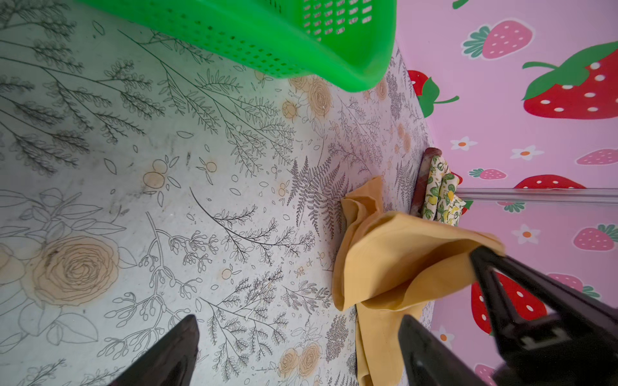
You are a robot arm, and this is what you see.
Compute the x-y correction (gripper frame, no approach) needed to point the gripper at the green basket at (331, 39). 1.3 in right and 4.9 in up.
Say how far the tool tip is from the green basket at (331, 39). Approx. 8.9 in.
